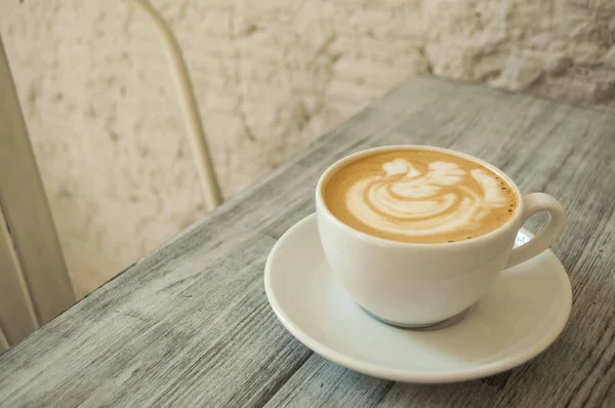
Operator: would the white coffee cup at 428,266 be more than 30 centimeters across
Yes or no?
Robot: No
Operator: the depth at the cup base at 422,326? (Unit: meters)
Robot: 0.442 meters
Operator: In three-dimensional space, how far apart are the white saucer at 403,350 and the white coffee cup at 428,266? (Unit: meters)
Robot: 0.044 meters
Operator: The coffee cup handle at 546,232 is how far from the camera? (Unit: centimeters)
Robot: 45.1 centimeters
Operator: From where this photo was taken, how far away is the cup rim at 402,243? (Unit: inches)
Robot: 16.2 inches
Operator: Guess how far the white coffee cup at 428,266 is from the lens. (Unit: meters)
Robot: 0.412 meters
